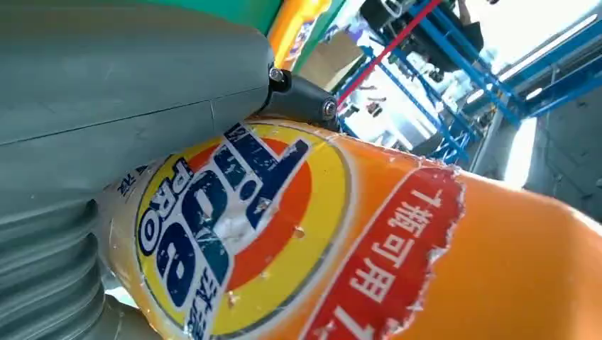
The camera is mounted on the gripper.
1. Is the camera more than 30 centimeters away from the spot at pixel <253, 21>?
yes
